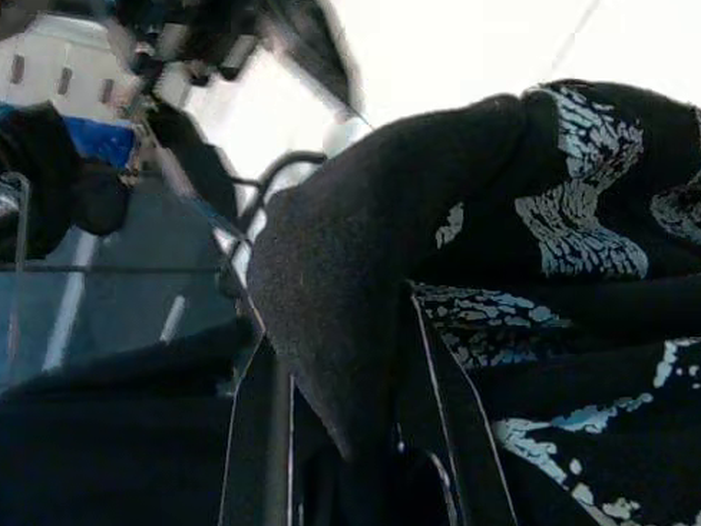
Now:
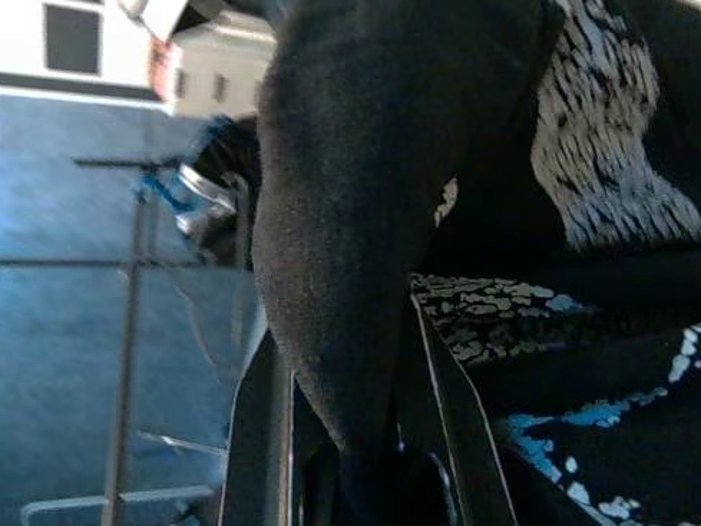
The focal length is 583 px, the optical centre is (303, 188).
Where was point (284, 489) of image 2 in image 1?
on the gripper
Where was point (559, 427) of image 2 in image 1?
on the gripper
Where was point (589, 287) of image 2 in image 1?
on the gripper
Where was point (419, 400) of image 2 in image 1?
on the gripper
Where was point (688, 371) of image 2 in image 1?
on the gripper
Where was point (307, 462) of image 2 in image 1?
on the gripper
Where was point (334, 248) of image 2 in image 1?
on the gripper
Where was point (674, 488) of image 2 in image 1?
on the gripper
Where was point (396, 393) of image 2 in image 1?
on the gripper
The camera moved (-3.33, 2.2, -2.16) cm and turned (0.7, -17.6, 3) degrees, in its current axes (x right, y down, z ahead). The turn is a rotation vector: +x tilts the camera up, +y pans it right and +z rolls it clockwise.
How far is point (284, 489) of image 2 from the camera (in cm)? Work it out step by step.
Match in image 1: it moves with the camera, so can't triangulate
Depth by eye ≈ 6.0 cm
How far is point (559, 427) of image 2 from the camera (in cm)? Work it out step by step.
Match in image 1: it moves with the camera, so can't triangulate
Depth by eye ≈ 9.2 cm
